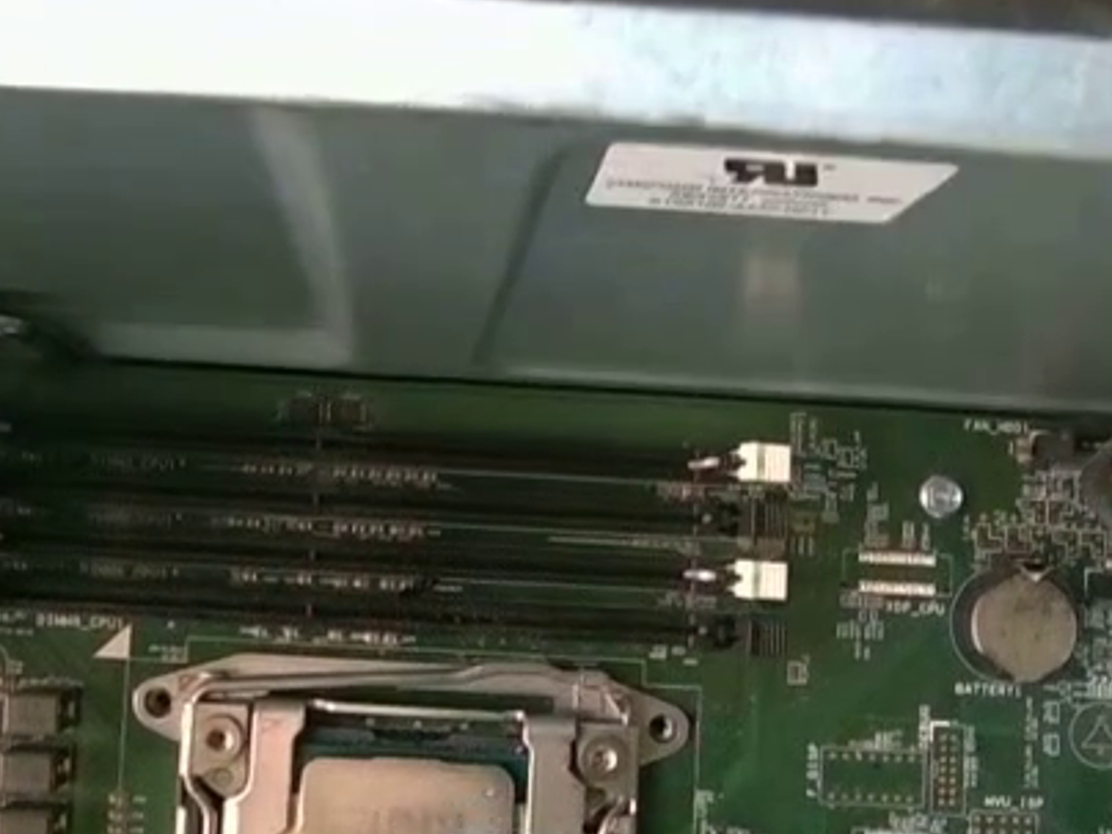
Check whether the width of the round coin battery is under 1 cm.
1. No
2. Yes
1
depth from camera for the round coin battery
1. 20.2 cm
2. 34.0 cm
1
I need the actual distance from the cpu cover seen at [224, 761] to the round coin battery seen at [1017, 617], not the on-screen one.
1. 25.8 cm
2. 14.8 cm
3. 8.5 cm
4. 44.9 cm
2
